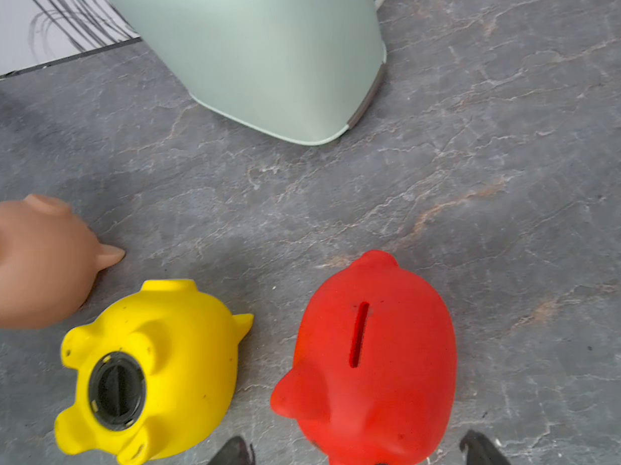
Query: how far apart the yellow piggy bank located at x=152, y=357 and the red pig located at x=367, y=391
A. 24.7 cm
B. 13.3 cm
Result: B
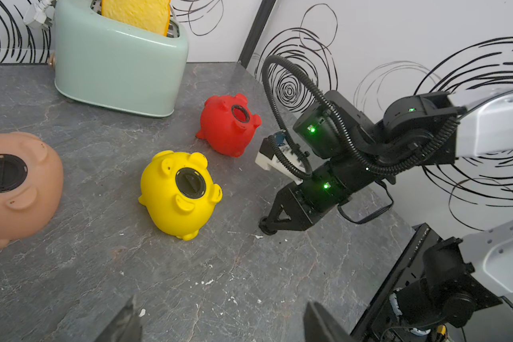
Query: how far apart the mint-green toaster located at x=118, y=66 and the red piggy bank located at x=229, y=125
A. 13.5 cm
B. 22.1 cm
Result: B
